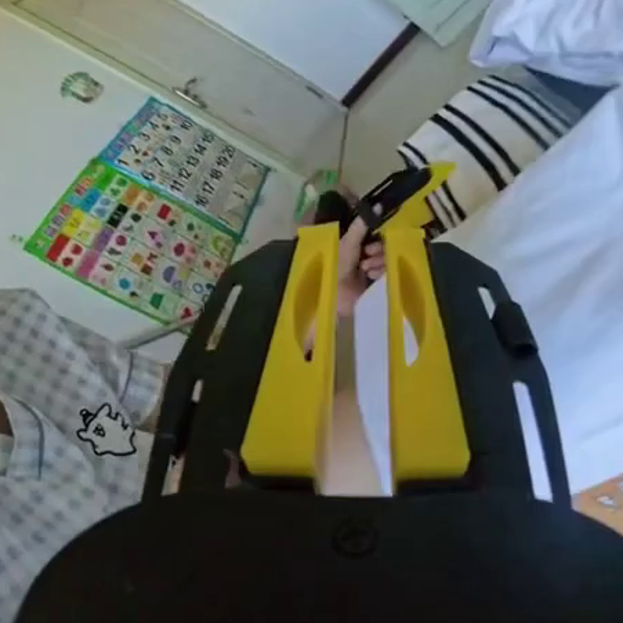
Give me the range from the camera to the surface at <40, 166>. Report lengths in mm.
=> 1179 millimeters
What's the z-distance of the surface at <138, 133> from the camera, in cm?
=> 142.7 centimeters
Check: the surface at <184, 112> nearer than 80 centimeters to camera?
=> No
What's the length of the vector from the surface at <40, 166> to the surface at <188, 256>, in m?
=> 0.666 meters
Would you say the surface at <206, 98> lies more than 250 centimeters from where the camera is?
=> No
